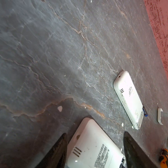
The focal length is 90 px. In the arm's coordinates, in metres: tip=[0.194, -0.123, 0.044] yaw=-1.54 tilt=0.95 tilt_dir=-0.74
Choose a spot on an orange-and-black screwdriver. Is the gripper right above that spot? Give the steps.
Orange-and-black screwdriver: at (164, 157)
Where the gripper would land: (76, 130)
Offset right in the image ≈ 0.362 m
Offset up in the image ≈ -0.154 m
Image right, in the arm's axes = (cos(yaw), sin(yaw)) = (cos(-1.54), sin(-1.54)) = (0.031, -1.000)
Image up, in the arm's axes = (-sin(yaw), cos(yaw)) = (1.000, 0.031)
Move = offset right × image right + offset up × image up = 0.362 × (0.031, -1.000) + (-0.154) × (1.000, 0.031) = (-0.143, -0.367) m
Goal = tip + move = (0.194, -0.123) + (-0.143, -0.367) = (0.051, -0.490) m
Length of the move = √((-0.143)² + (-0.367)²) = 0.394 m
Lined up (within 0.02 m)? 0.394 ≥ 0.02, so no
